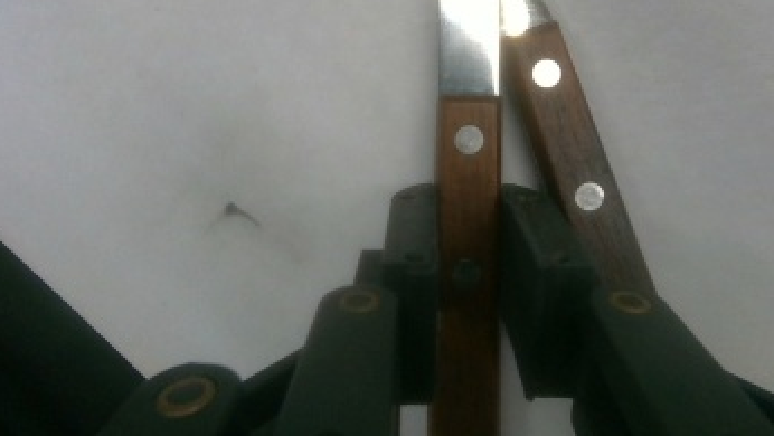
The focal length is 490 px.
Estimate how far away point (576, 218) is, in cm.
9.3
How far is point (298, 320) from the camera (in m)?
0.115
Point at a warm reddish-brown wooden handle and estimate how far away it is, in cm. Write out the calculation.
Position in the image: (558, 117)
Edge pixels: (546, 178), (604, 155)
Span in pixels = √((604 − 546)² + (178 − 155)²) = 62 px
Real span ≈ 1.3 cm
Depth = focal length × real span / span in pixels = 490 × 1.3 / 62 = 10.3 cm
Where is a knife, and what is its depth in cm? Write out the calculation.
Position in the image: (466, 405)
Edge pixels: (439, 189), (497, 190)
Span in pixels = √((497 − 439)² + (190 − 189)²) = 58 px
Real span ≈ 1.0 cm
Depth = focal length × real span / span in pixels = 490 × 1.0 / 58 = 8.4 cm
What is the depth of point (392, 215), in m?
0.084
